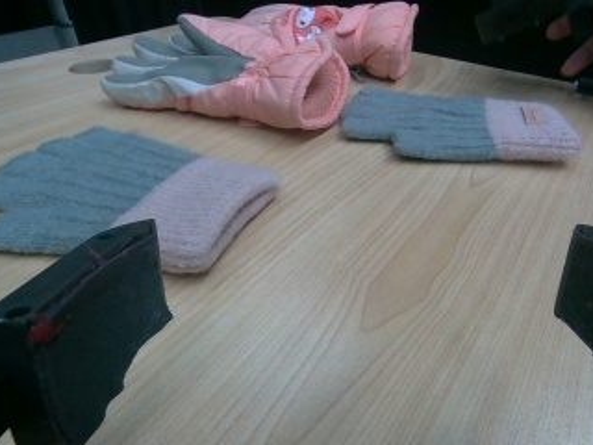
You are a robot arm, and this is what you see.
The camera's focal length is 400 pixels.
How far is the spot at 584,67 from where the picture was taken? Give it in centimeters. Answer in JSON. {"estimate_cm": 33.5}
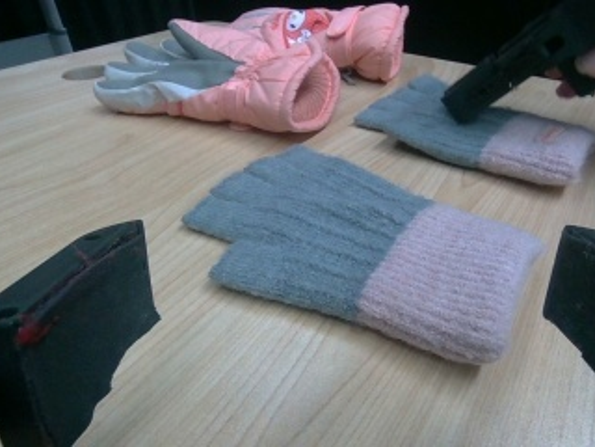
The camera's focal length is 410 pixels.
How far is the spot at 82,116 from where the picture was taken? Give it in centimeters. Answer in JSON. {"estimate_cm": 33.1}
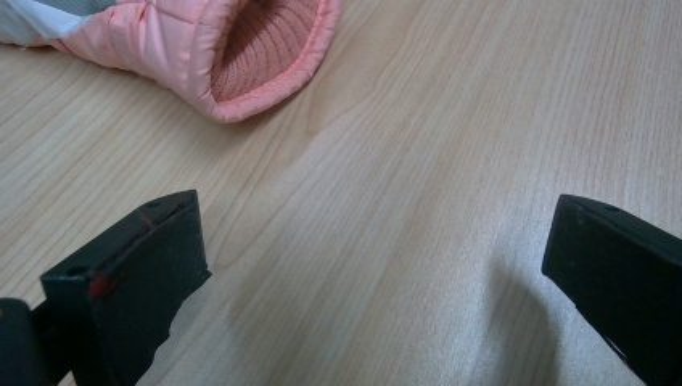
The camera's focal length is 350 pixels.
How far is the spot at 372,227 from where the picture was taken? Give it in centimeters. Answer in JSON. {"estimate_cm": 11.5}
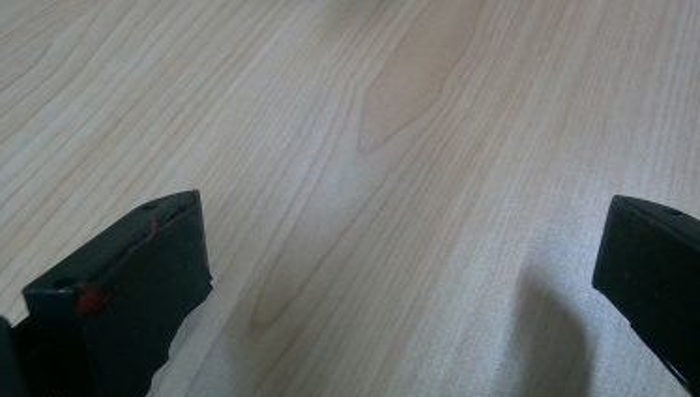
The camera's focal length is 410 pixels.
How far is the spot at 474,289 from where the picture was taken? Give it in centimeters. Answer in JSON. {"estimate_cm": 10.6}
